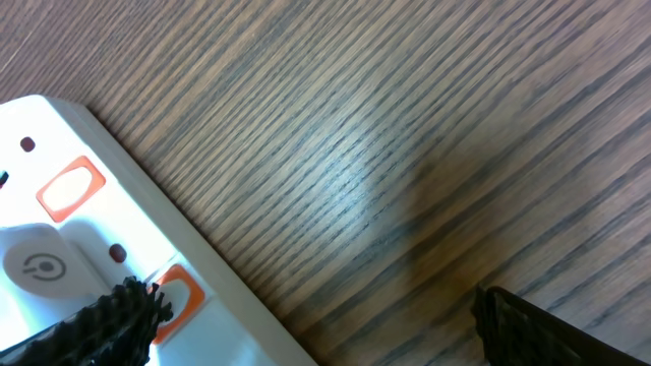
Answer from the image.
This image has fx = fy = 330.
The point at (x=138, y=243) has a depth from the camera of 11.1 centimetres.
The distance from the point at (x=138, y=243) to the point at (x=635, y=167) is 15.6 centimetres.
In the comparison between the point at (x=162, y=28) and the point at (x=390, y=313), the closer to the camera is the point at (x=390, y=313).
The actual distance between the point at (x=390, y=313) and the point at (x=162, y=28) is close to 14.2 centimetres.
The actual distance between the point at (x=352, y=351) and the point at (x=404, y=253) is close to 3.9 centimetres.
